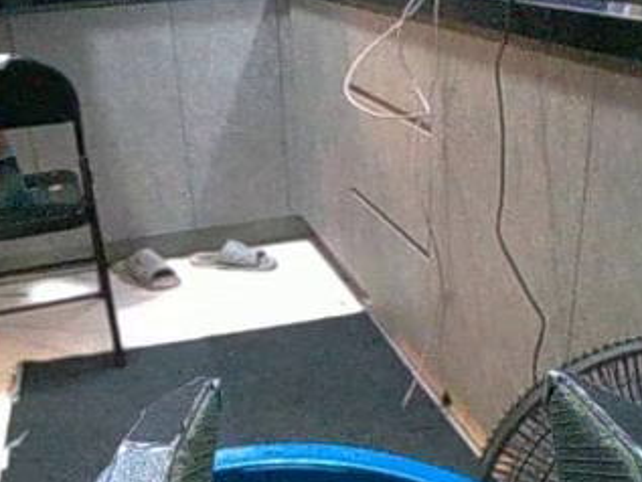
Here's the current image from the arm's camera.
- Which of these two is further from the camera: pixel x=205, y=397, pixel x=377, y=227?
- Probably pixel x=377, y=227.
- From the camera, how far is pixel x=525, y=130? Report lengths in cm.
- That's 113.6 cm.
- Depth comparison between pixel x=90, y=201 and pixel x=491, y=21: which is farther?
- Pixel x=90, y=201.
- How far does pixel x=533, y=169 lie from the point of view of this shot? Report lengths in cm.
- Pixel x=533, y=169 sits about 113.1 cm away.
